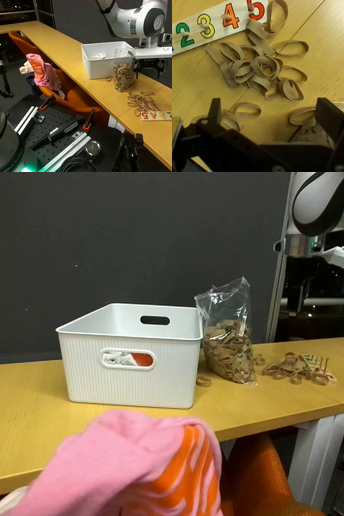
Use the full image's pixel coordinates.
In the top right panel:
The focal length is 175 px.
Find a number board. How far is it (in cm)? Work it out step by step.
Pixel: (194, 33)
Edges: (207, 9), (218, 38)
Apparent size = √((218 − 207)² + (38 − 9)²) = 31 px
True size ≈ 5.2 cm
Depth = focal length × true size / apparent size = 175 × 5.2 / 31 = 29.4 cm
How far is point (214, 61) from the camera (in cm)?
33.4
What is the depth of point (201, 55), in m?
0.336
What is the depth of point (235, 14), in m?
0.293
